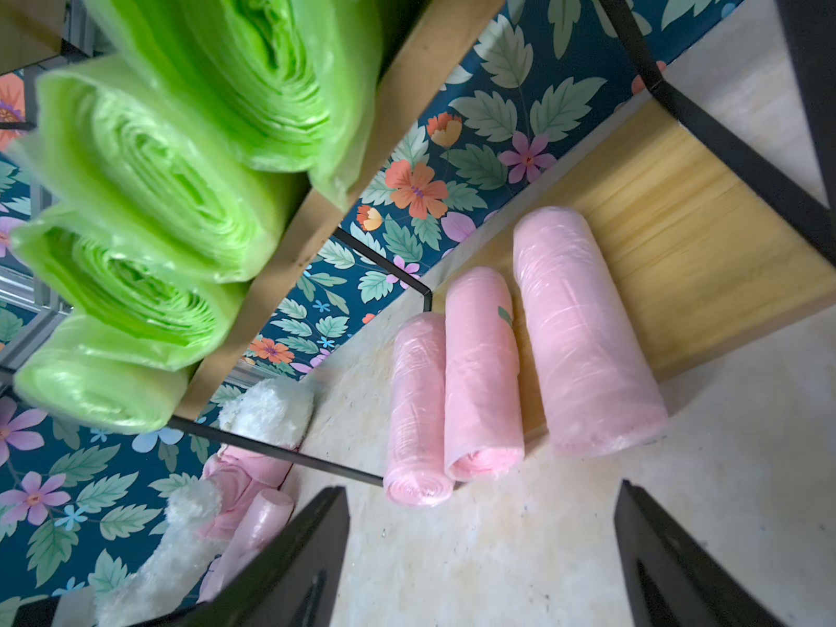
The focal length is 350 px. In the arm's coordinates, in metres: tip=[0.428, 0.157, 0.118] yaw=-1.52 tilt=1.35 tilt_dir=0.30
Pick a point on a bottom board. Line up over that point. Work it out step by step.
Bottom board: at (686, 228)
Where the gripper would land: (660, 569)
Gap right in the image ~ 0.075 m
Gap up in the image ~ 0.139 m
Image right, in the arm's axes = (cos(yaw), sin(yaw)) = (cos(-1.52), sin(-1.52)) = (0.051, -0.999)
Image up, in the arm's axes = (-sin(yaw), cos(yaw)) = (0.999, 0.051)
Move = gap right * image right + gap up * image up = 0.075 * (0.051, -0.999) + 0.139 * (0.999, 0.051) = (0.143, -0.068) m
Goal = tip + move = (0.428, 0.157) + (0.143, -0.068) = (0.571, 0.089) m
Length of the move = sqrt(0.143**2 + (-0.068)**2) = 0.158 m
Already lined up (within 0.02 m)? 0.158 >= 0.02, so no
